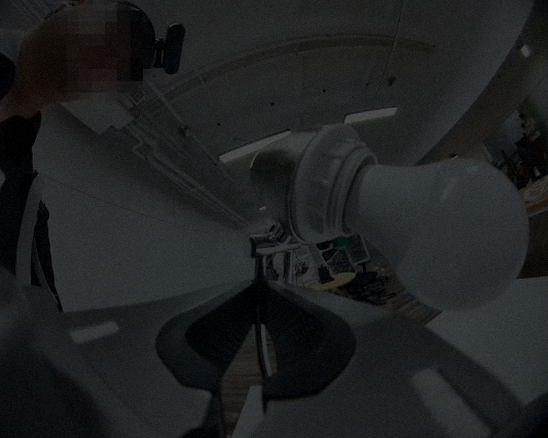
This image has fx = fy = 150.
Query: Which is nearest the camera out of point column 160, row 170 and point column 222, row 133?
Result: point column 160, row 170
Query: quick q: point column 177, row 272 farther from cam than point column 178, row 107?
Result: yes
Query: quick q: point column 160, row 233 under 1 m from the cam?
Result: no
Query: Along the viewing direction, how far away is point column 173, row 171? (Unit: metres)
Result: 2.12
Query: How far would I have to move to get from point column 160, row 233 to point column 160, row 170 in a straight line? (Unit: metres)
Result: 1.03
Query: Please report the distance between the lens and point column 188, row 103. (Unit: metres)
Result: 1.79
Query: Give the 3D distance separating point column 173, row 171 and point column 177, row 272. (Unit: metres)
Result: 1.70
